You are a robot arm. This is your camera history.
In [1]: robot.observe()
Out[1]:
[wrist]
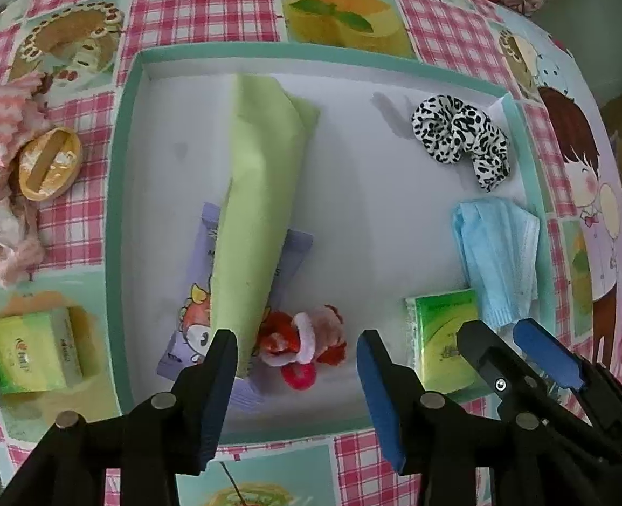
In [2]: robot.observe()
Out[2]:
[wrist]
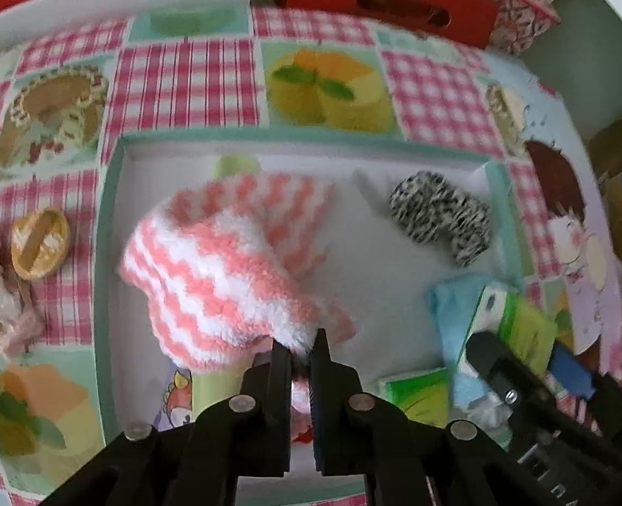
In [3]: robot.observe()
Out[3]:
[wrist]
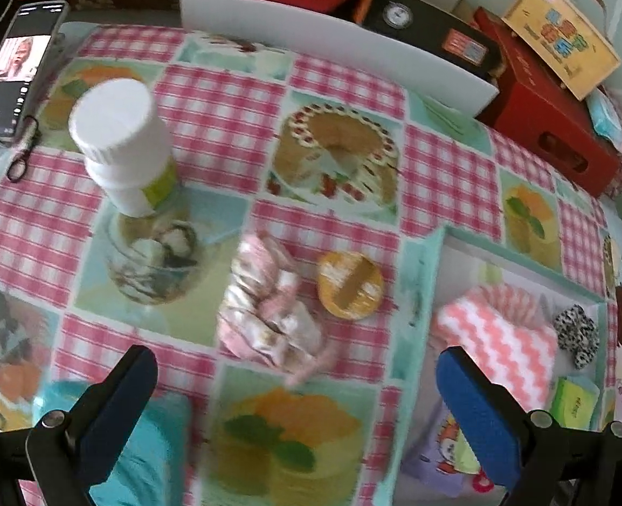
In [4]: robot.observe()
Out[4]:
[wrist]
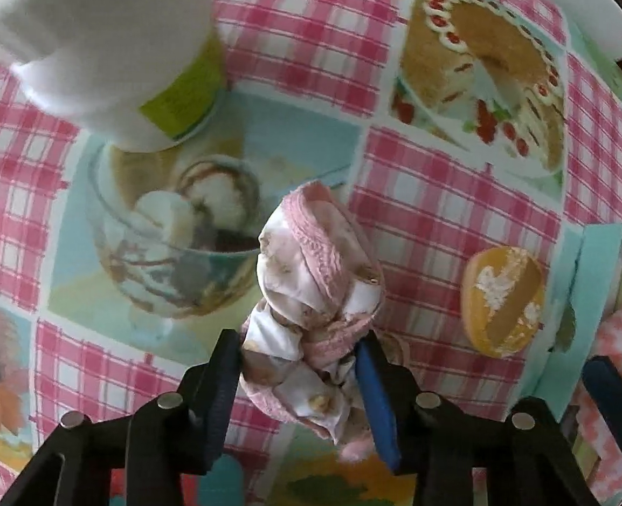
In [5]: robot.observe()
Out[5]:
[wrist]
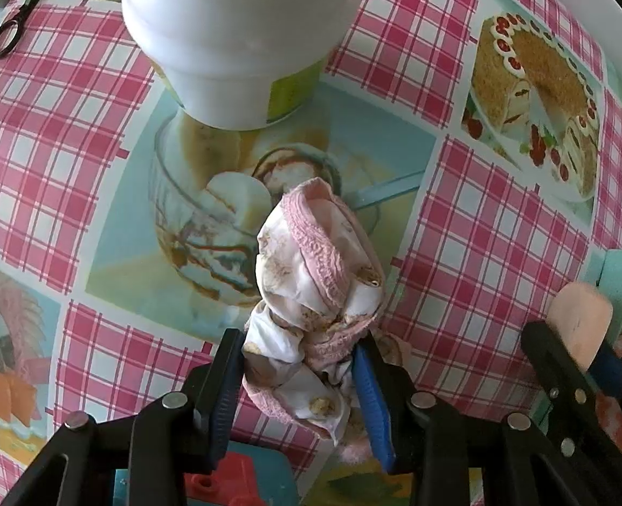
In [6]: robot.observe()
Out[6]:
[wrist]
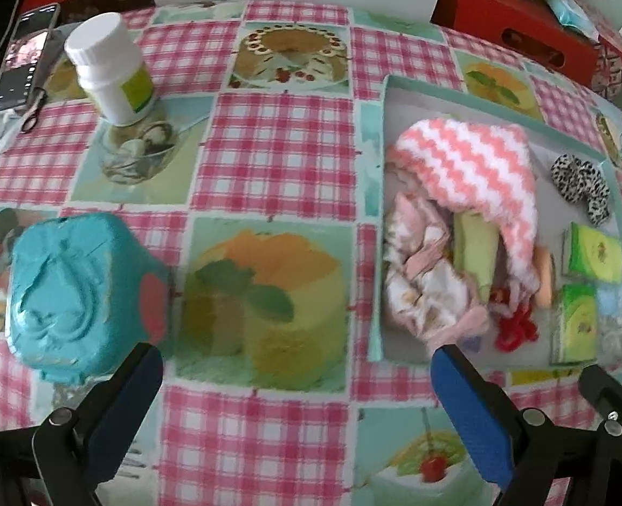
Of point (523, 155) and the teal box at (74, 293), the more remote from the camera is point (523, 155).
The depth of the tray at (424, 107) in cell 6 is 27 cm.
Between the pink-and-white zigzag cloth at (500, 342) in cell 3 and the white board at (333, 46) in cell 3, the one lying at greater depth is the white board.
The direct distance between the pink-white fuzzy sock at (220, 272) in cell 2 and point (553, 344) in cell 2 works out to 19 cm.
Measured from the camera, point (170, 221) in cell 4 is 12 cm away.
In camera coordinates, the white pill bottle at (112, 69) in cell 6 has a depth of 19 cm.
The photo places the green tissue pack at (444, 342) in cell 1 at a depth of 18 cm.
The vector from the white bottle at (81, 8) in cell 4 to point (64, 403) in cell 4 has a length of 16 cm.
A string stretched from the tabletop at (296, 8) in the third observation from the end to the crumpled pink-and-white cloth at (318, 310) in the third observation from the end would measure 13 cm.
